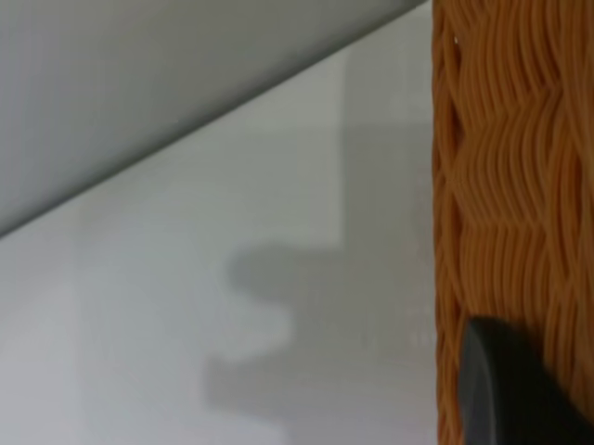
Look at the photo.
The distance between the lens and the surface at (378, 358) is 12.5 in.
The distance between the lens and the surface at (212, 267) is 12.9 in.
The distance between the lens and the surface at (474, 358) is 4.5 in.
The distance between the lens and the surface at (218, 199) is 13.1 in.
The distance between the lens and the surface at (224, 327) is 12.7 in.
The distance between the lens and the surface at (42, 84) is 10.6 in.
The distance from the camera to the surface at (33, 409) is 12.6 in.
